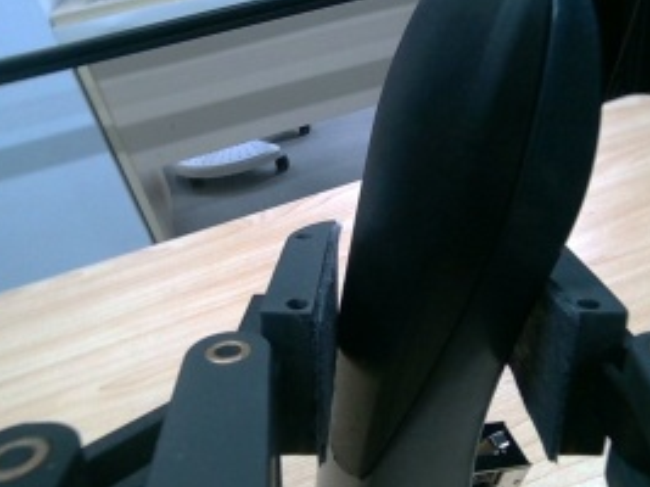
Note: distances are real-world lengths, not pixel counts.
**The point at 488,59 is how far from the point at 629,264?**
Approximately 37.1 centimeters.

**Check whether the distance from the camera to the point at 570,213 is below 3.3 centimeters.**
No.

**Can you tell if the point at 629,264 is closer to the camera than the point at 259,259?**
Yes.

